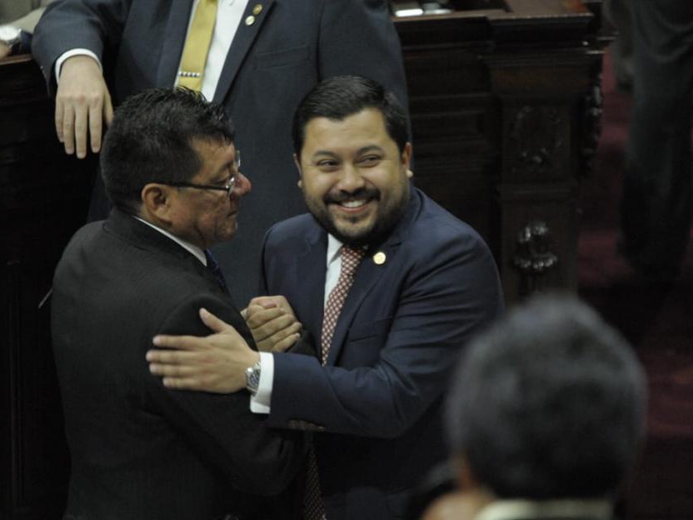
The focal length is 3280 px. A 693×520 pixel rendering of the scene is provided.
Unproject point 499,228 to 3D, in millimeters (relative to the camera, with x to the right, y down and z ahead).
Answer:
(396, -81, 8502)

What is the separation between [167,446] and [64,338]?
0.26m

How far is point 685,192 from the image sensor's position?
1045 cm

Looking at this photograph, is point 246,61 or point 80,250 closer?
point 80,250

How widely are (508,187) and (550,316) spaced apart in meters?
5.61

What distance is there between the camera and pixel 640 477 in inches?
327

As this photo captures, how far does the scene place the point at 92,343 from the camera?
535 cm

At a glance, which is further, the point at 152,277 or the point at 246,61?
the point at 246,61

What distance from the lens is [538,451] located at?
2.75m

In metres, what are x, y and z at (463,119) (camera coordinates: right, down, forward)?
(0.30, -0.36, 8.49)

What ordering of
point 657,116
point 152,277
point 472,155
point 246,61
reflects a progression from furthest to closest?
point 657,116 → point 472,155 → point 246,61 → point 152,277

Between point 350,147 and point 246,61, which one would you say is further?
point 246,61

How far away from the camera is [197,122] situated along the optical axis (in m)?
5.49

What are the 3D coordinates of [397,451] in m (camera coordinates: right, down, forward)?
(0.09, 0.33, 5.65)

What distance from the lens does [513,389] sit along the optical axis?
9.06 feet

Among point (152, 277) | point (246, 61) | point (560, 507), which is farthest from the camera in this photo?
point (246, 61)

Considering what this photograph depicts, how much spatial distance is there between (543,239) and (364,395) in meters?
3.08

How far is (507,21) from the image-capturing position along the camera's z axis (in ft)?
26.7

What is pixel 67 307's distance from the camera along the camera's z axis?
17.9ft

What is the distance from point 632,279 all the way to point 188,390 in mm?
5529

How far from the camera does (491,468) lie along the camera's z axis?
278cm

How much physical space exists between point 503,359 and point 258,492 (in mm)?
2673

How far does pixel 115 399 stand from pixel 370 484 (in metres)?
0.53
